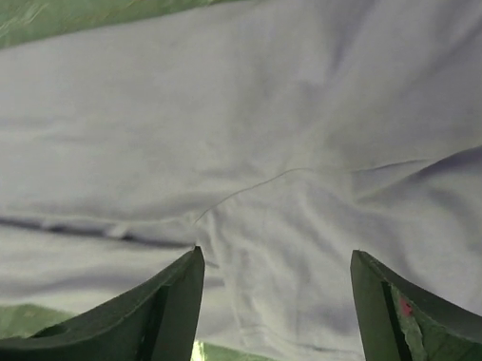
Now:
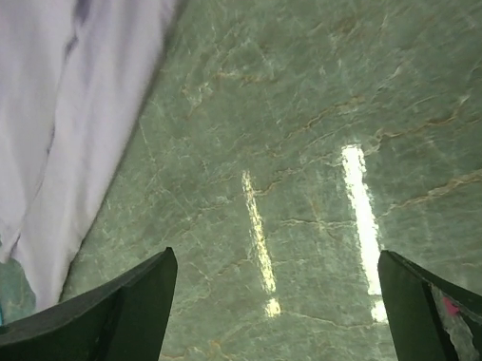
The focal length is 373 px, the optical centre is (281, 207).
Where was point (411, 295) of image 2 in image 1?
on the gripper
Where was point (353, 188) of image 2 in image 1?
hidden
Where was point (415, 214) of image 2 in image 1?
hidden
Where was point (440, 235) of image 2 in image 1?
hidden
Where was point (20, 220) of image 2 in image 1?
out of view
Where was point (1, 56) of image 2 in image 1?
out of view
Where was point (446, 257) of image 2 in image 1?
hidden
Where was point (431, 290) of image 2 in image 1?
on the gripper
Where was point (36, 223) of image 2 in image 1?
out of view
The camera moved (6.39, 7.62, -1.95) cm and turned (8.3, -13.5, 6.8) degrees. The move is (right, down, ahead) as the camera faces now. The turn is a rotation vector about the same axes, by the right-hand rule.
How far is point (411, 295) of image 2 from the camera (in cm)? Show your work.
In image 1: it moves with the camera, so can't triangulate
Estimated depth ~ 11.4 cm
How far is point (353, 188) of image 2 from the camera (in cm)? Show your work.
In image 1: hidden, so can't triangulate
Estimated depth ~ 23.2 cm
